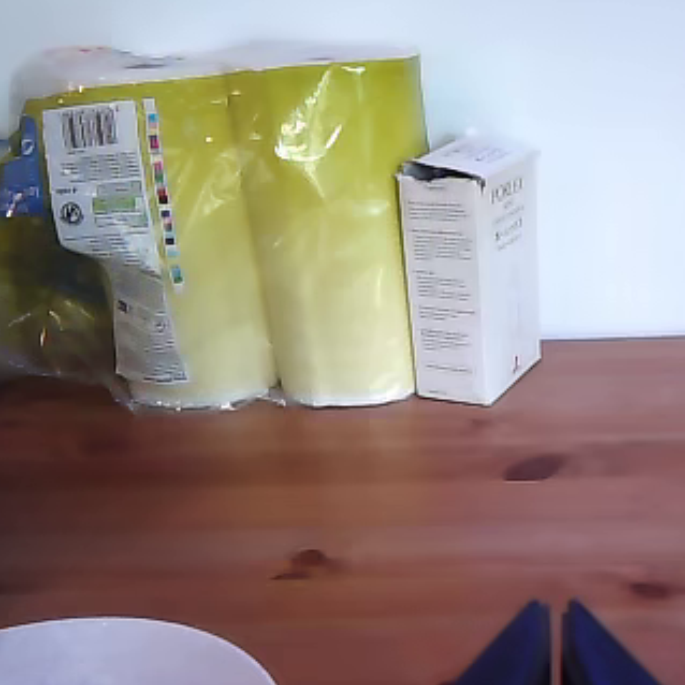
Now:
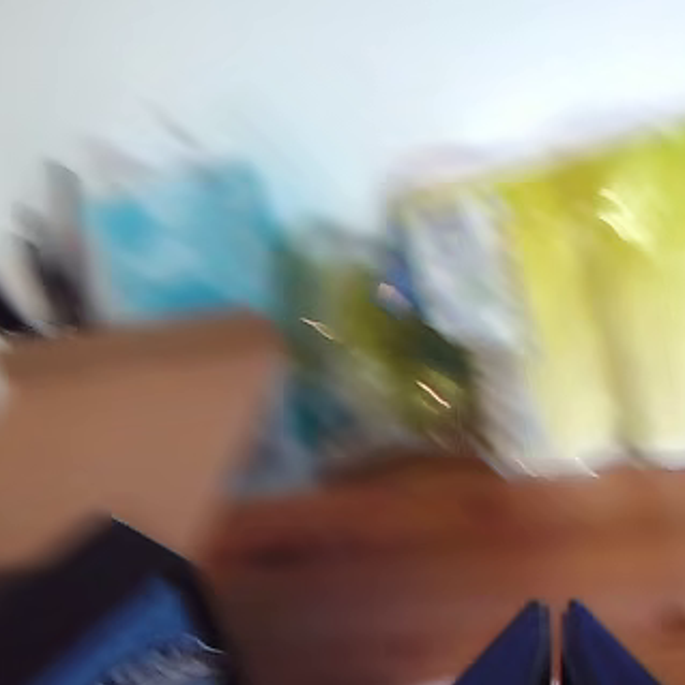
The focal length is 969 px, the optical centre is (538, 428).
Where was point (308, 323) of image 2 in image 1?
out of view
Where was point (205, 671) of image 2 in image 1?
out of view
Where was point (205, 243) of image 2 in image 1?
out of view
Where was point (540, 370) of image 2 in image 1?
[187, 299]
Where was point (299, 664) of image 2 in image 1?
out of view
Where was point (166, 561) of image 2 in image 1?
out of view
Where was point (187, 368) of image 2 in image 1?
out of view
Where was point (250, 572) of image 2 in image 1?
out of view
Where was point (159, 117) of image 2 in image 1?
out of view
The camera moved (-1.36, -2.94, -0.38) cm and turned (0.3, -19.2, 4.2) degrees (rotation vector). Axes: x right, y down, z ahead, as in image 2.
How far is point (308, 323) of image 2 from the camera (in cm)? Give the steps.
Match in image 1: out of view, so can't triangulate
Estimated depth ≈ 74.0 cm
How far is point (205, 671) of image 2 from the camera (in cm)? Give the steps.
Match in image 1: out of view, so can't triangulate
Estimated depth ≈ 47.6 cm
